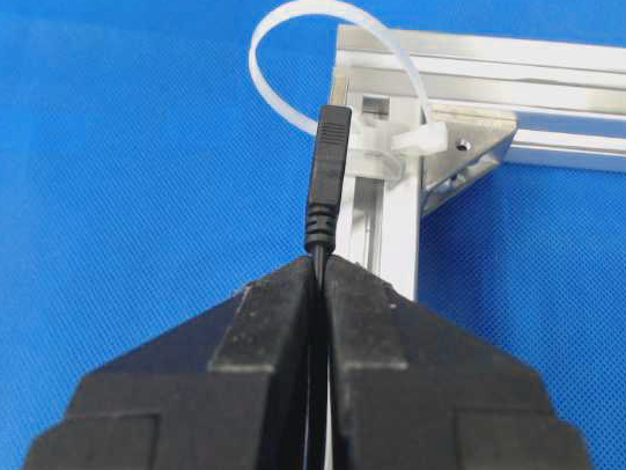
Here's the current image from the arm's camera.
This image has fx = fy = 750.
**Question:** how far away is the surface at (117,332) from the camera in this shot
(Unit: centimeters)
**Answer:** 21.9

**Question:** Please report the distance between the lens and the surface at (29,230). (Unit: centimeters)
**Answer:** 23.5

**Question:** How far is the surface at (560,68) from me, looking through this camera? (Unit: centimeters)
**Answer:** 22.7

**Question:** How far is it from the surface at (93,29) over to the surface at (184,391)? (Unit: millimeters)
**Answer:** 215

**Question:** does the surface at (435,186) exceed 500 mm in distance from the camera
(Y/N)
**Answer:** N.

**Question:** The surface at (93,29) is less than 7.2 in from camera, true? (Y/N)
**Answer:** N.

